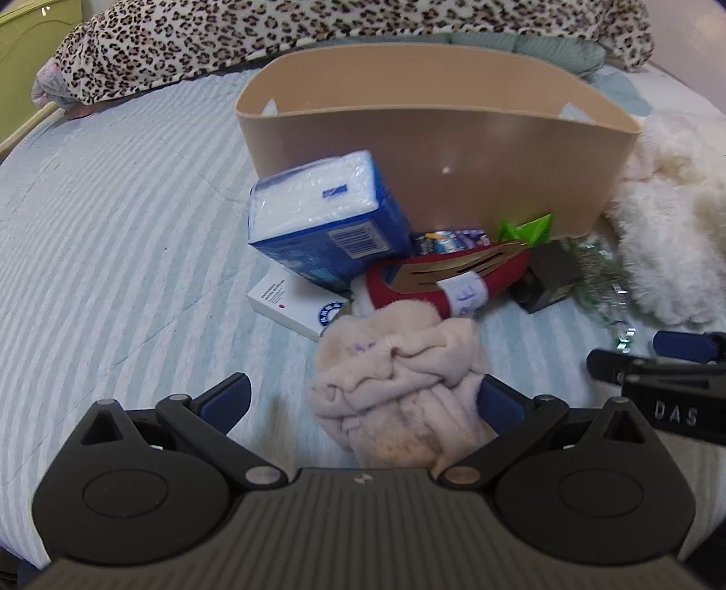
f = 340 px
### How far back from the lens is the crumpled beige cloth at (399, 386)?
About 12 cm.

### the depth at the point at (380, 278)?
About 18 cm.

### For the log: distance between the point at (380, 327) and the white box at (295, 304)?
About 8 cm.

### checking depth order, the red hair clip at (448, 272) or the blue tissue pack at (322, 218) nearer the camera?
The blue tissue pack.

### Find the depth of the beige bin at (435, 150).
About 17 cm.

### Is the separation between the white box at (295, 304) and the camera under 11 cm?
No.

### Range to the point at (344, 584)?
About 4 cm.

